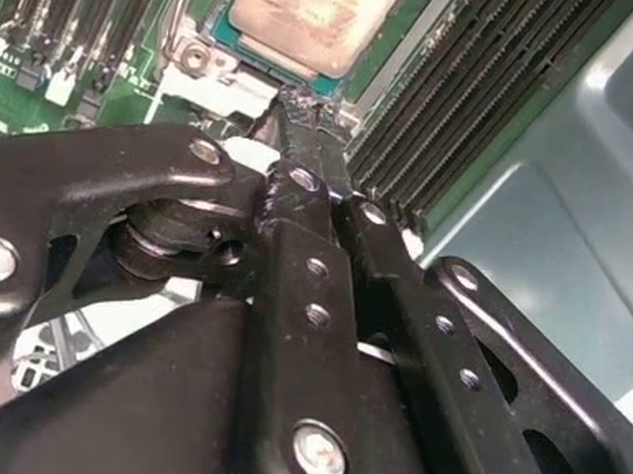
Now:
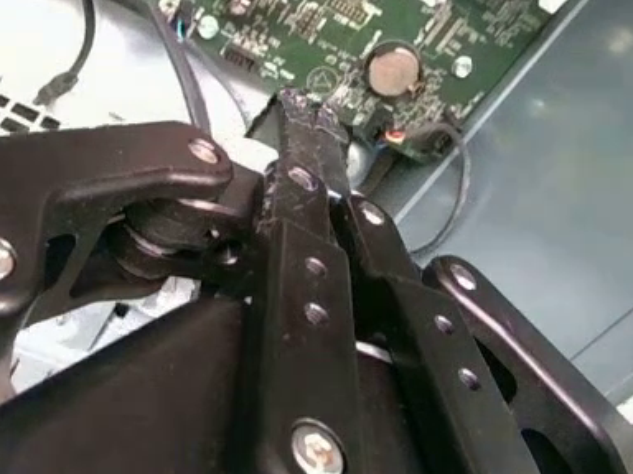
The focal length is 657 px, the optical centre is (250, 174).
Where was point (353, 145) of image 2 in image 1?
hidden
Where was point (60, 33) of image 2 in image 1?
out of view
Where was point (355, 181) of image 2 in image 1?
hidden
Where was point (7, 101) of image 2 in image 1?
out of view
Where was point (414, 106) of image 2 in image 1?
hidden
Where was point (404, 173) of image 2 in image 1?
hidden
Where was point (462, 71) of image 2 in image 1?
hidden
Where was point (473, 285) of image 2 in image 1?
on the gripper
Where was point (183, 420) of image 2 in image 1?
on the gripper
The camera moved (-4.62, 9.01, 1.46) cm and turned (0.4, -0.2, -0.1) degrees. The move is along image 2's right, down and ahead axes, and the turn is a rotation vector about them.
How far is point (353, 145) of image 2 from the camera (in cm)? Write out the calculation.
Match in image 1: hidden, so can't triangulate
Estimated depth: about 29.6 cm
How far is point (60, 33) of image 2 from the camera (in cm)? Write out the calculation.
Match in image 1: out of view, so can't triangulate
Estimated depth: about 26.7 cm
